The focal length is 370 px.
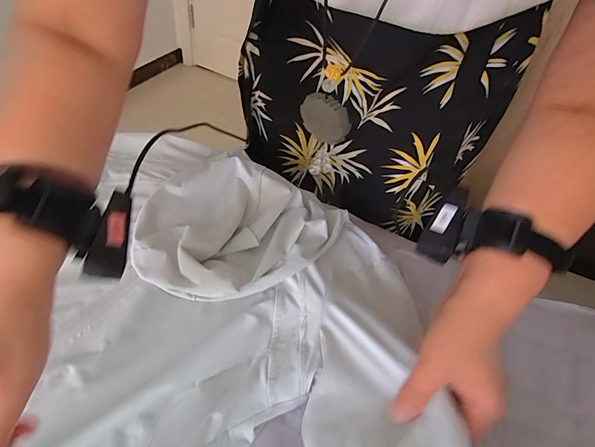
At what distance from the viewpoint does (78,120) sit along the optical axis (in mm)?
255

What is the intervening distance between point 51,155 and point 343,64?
39.3 centimetres

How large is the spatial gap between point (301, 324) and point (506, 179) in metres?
0.237

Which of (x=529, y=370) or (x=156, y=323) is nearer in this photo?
(x=156, y=323)

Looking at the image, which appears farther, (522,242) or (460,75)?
(460,75)

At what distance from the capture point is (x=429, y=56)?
0.471m

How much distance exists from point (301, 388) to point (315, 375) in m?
0.017

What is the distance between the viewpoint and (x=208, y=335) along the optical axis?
1.246 feet

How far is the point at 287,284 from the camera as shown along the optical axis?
433mm

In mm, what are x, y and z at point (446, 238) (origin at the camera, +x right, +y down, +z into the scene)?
(129, 13, 331)

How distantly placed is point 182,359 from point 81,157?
21.0cm

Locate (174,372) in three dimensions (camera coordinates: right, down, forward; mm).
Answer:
(-117, 140, 350)

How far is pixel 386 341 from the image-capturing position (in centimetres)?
35.6

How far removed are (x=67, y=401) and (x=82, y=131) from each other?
23.4 centimetres

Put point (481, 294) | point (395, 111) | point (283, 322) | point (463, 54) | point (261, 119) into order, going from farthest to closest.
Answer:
point (261, 119) → point (395, 111) → point (463, 54) → point (283, 322) → point (481, 294)

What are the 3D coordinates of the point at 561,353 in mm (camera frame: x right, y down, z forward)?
(289, 142, 432)

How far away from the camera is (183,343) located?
1.214 ft

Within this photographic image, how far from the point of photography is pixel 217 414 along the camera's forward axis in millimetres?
322

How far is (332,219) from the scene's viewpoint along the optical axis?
1.728 feet

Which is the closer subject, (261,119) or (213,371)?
(213,371)

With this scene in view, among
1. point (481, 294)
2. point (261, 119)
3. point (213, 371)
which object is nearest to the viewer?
point (481, 294)

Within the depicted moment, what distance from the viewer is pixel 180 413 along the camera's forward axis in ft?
1.066

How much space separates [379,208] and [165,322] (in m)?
0.370
